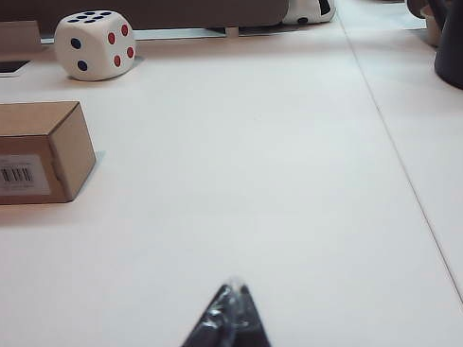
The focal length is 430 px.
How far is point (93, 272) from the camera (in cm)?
30.0
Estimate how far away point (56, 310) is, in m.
0.273
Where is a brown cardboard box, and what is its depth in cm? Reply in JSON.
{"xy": [29, 152], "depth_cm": 34.7}
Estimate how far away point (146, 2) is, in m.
0.727
